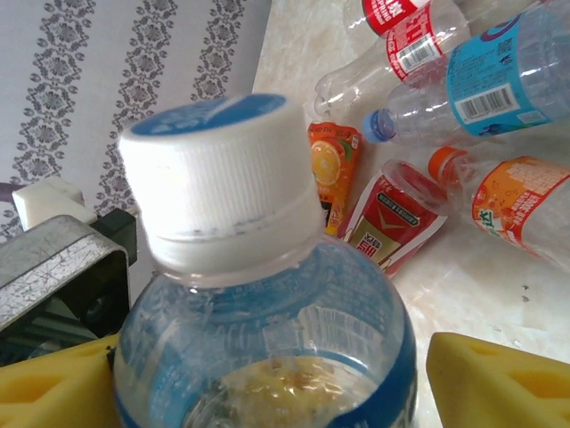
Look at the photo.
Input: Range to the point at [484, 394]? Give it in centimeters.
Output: 6.9
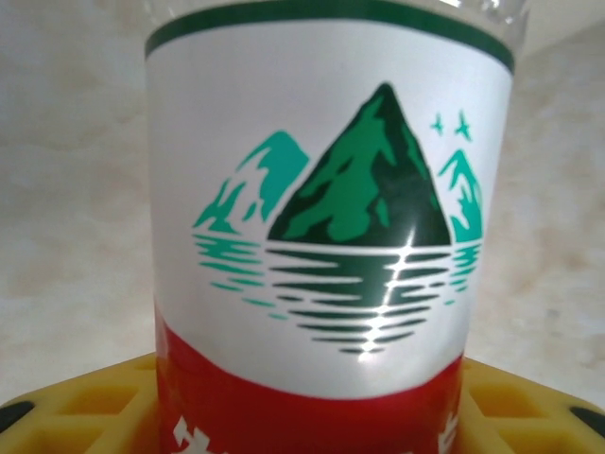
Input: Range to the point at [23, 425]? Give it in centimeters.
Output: 5.6
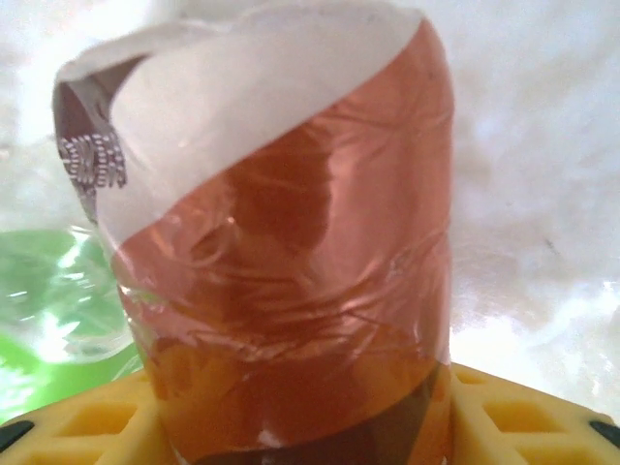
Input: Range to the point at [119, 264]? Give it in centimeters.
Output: 6.2
